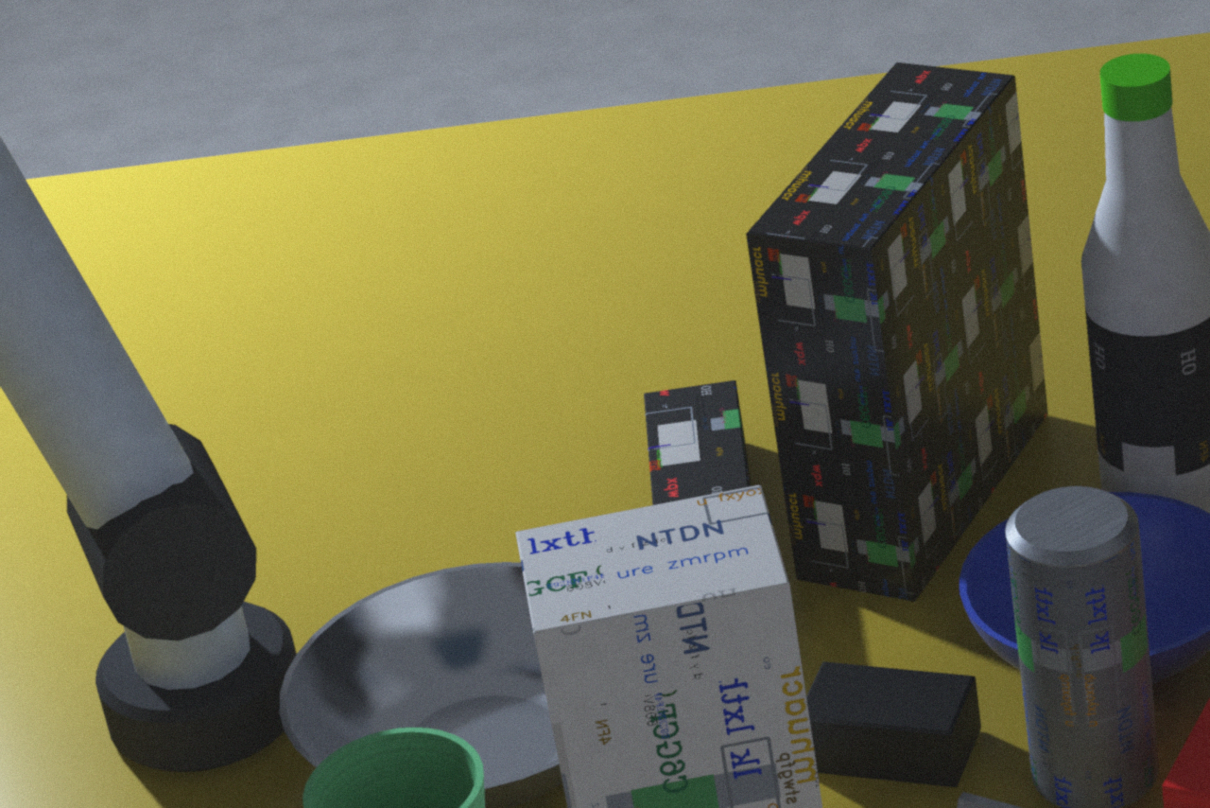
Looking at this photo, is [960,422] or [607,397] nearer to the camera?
[960,422]

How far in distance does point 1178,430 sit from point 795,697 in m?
0.291

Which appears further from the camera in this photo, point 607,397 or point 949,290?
point 607,397

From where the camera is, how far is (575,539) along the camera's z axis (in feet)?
4.627

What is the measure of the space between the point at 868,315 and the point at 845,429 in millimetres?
65

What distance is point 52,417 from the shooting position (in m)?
1.507

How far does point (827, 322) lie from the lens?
5.112 ft

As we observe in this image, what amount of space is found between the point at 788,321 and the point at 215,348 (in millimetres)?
446

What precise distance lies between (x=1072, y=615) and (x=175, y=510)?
388mm

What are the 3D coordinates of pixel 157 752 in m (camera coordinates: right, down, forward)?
(-0.199, 0.155, 1.591)

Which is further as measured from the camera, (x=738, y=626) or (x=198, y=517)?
(x=198, y=517)

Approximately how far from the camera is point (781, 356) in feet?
5.189

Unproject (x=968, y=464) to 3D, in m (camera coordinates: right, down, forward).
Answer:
(0.168, 0.028, 1.656)

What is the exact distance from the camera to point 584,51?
12.593 feet

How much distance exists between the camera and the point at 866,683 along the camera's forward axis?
1.529 meters

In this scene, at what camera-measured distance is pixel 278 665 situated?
5.247 feet

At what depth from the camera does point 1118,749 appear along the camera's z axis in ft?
4.794

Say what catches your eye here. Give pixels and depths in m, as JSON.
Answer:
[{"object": "block", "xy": [893, 723], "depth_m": 1.504}, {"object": "can", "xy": [1083, 647], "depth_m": 1.431}]
